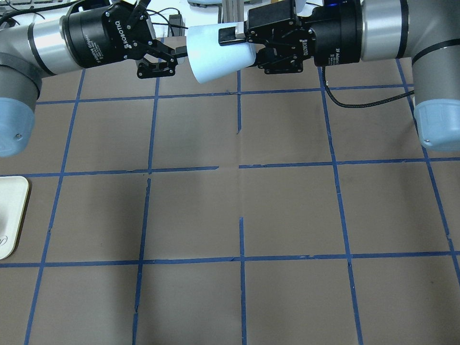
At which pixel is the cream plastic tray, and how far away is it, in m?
(2, 199), 0.878 m
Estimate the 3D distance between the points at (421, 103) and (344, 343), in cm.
54.4
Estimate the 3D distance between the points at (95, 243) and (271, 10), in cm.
68.3
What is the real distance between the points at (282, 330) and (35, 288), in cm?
57.9
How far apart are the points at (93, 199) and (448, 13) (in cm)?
82.1
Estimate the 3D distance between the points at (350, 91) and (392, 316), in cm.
59.6
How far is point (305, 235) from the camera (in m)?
0.803
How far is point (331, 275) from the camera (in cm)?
76.6
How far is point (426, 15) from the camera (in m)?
0.377
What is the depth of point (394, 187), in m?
0.840
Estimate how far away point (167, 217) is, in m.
0.838
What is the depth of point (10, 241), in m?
0.831
